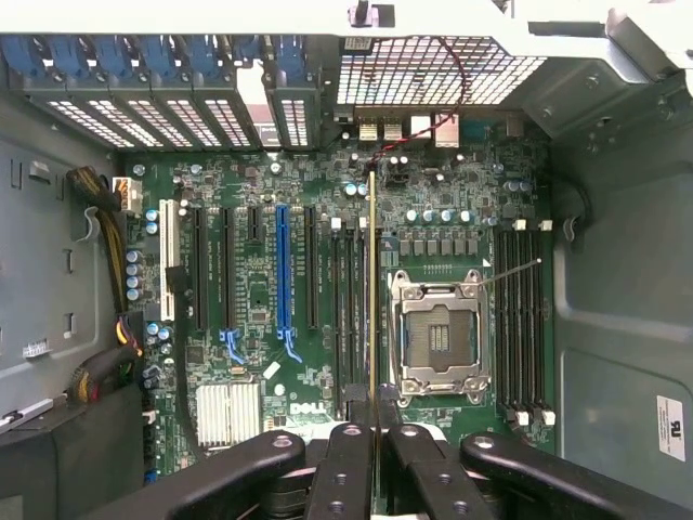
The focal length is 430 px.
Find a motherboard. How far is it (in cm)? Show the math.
Position in the image: (267, 232)
Opposite edges: (132, 308), (550, 284)
Span in pixels = sqrt((550 - 132)^2 + (308 - 284)^2) = 419 px
Actual span: about 31.7 cm
Depth = focal length * actual span / span in pixels = 430 * 31.7 / 419 = 32.5 cm
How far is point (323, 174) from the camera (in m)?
0.322
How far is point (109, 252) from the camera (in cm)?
29.7
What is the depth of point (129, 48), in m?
0.197
